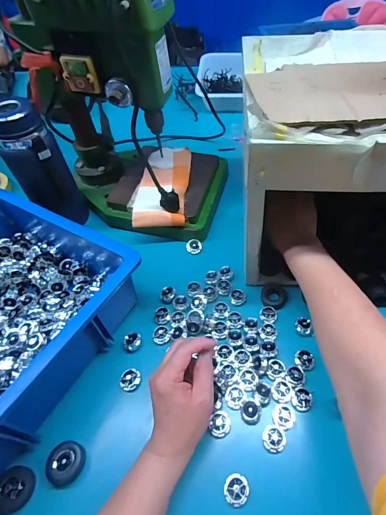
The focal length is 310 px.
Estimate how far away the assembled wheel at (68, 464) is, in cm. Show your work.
Endpoints: (65, 441), (64, 487)
True size ≈ 5.2 cm
Size in the image = √((65 - 64)² + (487 - 441)²) = 46 px
Distance from the camera = focal length × true size / size in the image = 310 × 5.2 / 46 = 35.0 cm
